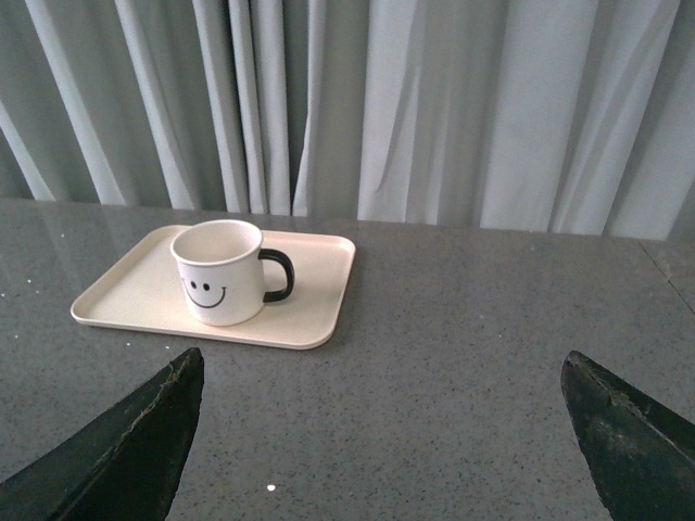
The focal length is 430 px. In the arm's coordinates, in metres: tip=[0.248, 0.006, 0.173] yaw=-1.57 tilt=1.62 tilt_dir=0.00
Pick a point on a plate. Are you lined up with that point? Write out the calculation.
Plate: at (310, 294)
Where the gripper would land, going straight down: below the picture
Gap right in the picture ≈ -0.058 m
Gap up in the picture ≈ 0.375 m
Picture right, in the arm's axes = (cos(yaw), sin(yaw)) = (cos(-1.57), sin(-1.57)) = (0.001, -1.000)
Picture up, in the arm's axes = (-sin(yaw), cos(yaw)) = (1.000, 0.001)
Move = gap right * picture right + gap up * picture up = -0.058 * (0.001, -1.000) + 0.375 * (1.000, 0.001) = (0.375, 0.058) m
Goal = tip + move = (0.248, 0.006) + (0.375, 0.058) = (0.623, 0.064) m
Distance to move = sqrt(0.375^2 + 0.058^2) = 0.379 m
Lined up (within 0.02 m)? 0.379 >= 0.02, so no
